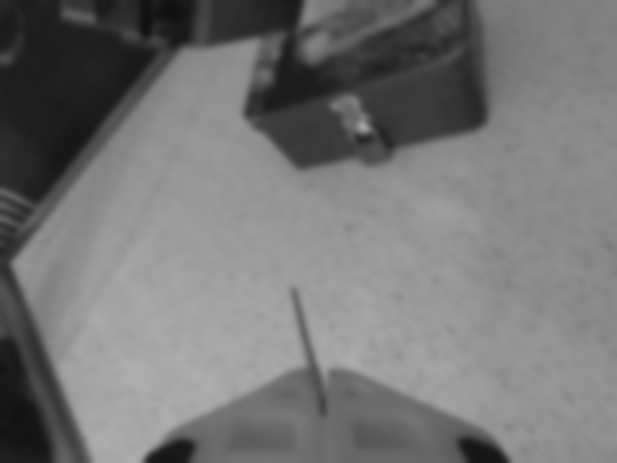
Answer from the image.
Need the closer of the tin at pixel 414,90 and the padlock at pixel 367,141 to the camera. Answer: tin
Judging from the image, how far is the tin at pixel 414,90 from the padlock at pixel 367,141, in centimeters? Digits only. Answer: 5.6
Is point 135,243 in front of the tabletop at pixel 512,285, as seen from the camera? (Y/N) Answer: N
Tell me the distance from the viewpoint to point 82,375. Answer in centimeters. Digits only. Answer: 41.1
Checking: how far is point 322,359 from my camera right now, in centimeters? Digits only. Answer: 28.9
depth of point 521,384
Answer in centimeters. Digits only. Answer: 22.2
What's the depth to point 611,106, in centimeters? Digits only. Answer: 26.5
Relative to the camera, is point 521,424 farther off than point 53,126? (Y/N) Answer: N
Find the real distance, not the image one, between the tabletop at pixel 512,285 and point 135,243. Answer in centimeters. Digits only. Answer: 38.3
